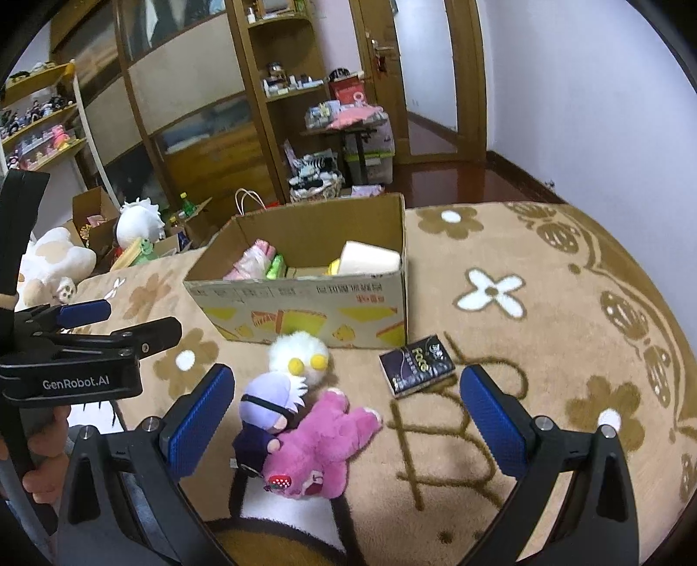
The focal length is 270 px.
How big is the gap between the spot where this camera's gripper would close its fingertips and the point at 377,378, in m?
0.146

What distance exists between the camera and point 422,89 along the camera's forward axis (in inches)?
58.04

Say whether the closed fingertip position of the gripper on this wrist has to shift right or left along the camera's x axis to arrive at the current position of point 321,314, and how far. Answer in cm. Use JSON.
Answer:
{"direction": "left", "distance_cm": 2.6}

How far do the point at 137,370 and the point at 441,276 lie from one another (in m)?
0.340

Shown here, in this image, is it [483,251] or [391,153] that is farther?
[391,153]

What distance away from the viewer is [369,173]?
1493mm

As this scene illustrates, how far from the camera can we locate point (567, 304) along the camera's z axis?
254mm

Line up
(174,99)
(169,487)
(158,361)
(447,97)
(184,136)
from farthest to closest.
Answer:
(447,97), (184,136), (174,99), (158,361), (169,487)

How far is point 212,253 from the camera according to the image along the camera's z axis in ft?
1.027

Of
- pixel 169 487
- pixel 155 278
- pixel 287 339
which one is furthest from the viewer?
pixel 155 278

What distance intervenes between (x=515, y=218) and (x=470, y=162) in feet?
5.987

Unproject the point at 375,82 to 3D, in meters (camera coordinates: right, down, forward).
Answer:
(0.187, -1.376, 1.392)

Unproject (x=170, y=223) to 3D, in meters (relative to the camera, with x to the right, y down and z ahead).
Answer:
(-0.870, -0.323, 1.090)

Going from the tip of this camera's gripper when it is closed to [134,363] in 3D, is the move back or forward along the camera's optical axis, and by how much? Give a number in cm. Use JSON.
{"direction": "back", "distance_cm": 4.7}

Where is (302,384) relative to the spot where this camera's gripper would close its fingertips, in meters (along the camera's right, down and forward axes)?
(-0.041, 0.048, 0.098)

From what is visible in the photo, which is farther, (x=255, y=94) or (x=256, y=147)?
(x=256, y=147)

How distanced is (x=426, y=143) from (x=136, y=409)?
7.149 feet

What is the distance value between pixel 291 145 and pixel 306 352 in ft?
4.785

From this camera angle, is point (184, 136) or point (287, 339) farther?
point (184, 136)

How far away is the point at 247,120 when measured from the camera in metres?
1.127

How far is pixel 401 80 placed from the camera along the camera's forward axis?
139.5 cm

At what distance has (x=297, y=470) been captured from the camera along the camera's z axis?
17.3cm

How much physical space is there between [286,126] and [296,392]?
4.910ft

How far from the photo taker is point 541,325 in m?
0.248

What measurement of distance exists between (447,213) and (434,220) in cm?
3.1

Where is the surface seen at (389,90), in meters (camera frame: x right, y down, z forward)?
(0.285, -1.347, 1.443)

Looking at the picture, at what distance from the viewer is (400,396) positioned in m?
0.241
